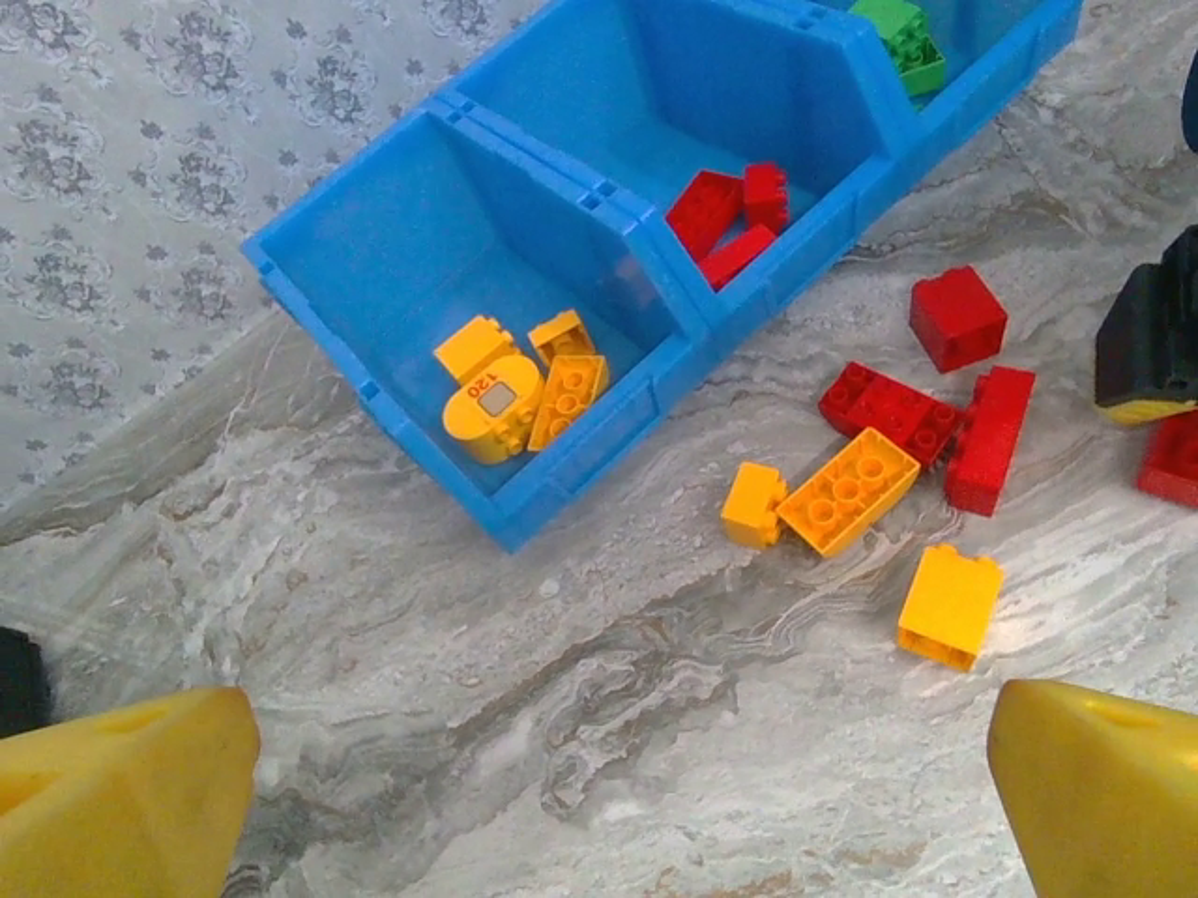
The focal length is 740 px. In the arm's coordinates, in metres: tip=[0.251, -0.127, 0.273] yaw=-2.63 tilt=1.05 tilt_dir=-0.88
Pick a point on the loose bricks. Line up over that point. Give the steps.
Loose bricks: pixel (880, 470)
Where the gripper would land: (802, 861)
Offset right in the image ≈ 0.060 m
Offset up in the image ≈ 0.164 m
Image right, in the arm's axes = (cos(yaw), sin(yaw)) = (cos(-2.63), sin(-2.63)) = (-0.872, -0.490)
Image up, in the arm's axes = (-sin(yaw), cos(yaw)) = (0.490, -0.872)
Move = offset right × image right + offset up × image up = 0.060 × (-0.872, -0.490) + 0.164 × (0.490, -0.872) = (0.028, -0.172) m
Goal = tip + move = (0.251, -0.127) + (0.028, -0.172) = (0.279, -0.299) m
Length of the move = √(0.028² + (-0.172)²) = 0.174 m
Lined up before moving (within 0.02 m)? 0.174 ≥ 0.02, so no
